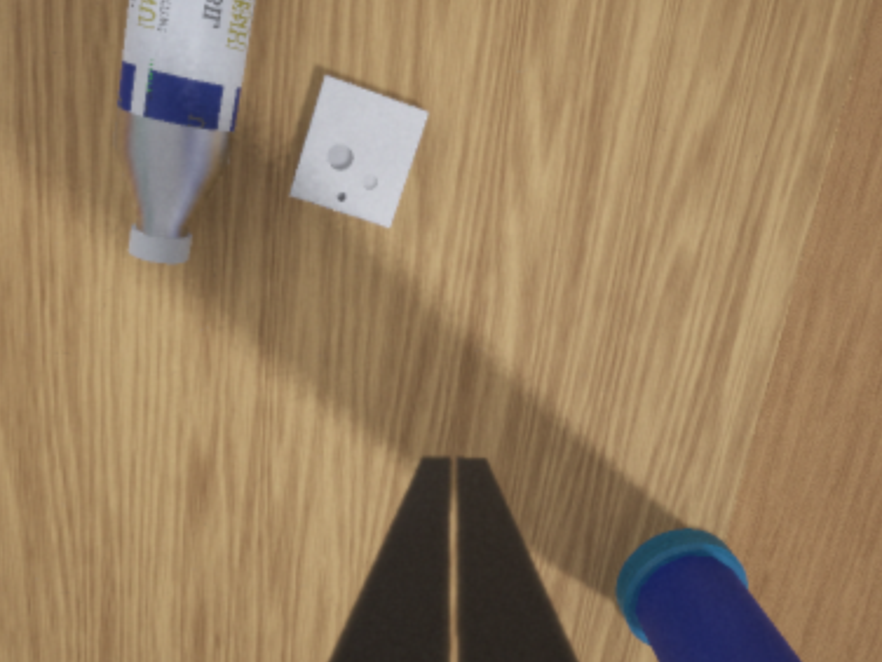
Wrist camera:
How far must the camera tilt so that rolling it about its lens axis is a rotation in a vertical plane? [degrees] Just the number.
69
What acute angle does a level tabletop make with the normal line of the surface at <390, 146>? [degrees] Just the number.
90
